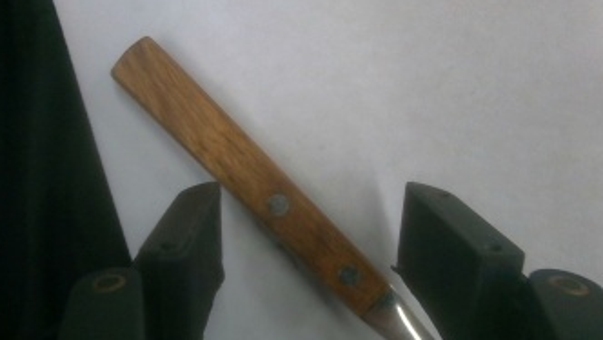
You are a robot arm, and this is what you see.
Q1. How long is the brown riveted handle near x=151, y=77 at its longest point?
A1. ~0.094 m

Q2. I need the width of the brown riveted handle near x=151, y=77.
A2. ~0.014 m

